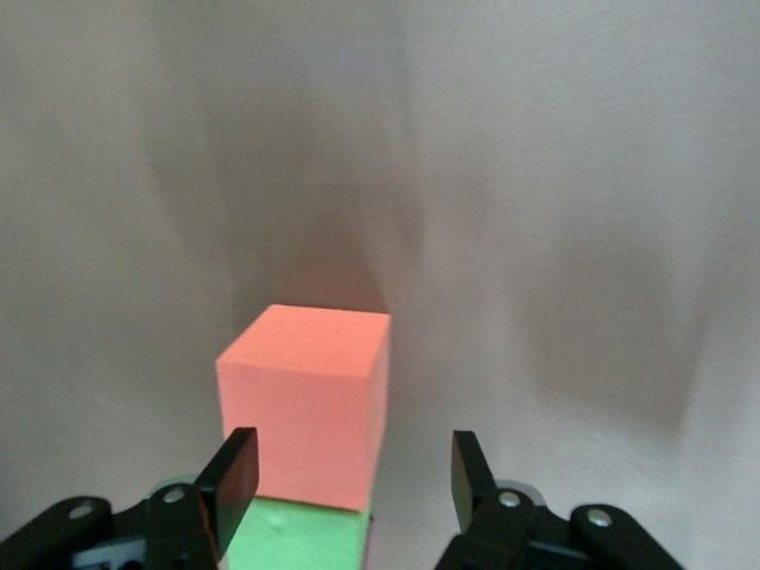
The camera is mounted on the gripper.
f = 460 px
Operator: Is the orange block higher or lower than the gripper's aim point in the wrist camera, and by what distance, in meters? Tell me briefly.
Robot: About 0.031 metres up.
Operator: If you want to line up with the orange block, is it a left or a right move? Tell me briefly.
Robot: Left, no doubt.
